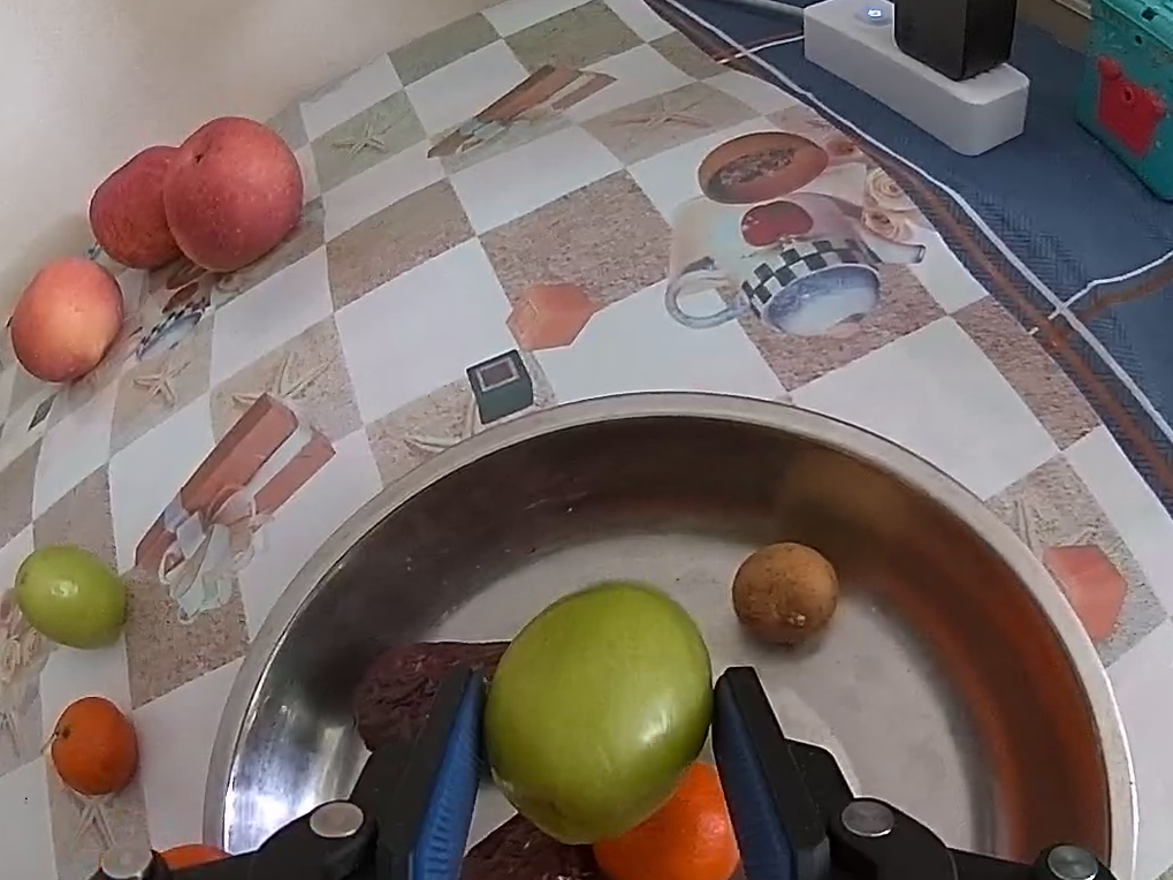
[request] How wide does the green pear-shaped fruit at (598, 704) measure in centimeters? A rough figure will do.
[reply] approx. 4 cm
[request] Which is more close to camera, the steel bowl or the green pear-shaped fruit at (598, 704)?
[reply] the green pear-shaped fruit
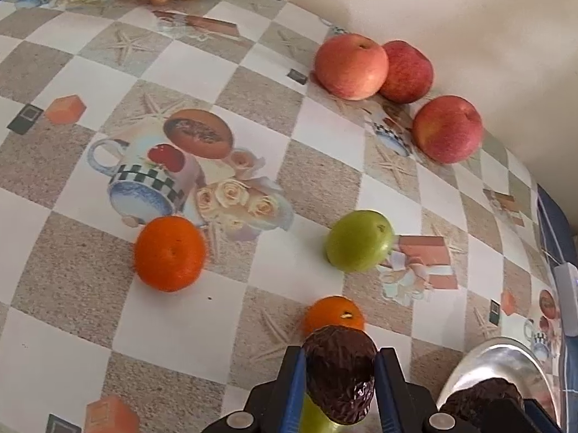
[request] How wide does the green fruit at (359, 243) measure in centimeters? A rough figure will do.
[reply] approx. 5 cm
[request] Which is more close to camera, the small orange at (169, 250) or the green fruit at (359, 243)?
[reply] the small orange
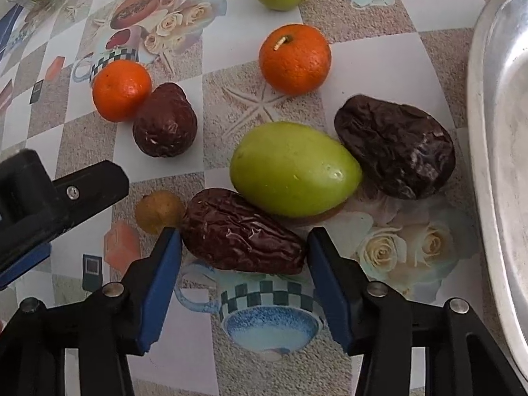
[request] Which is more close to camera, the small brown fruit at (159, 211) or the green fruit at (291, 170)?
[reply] the green fruit
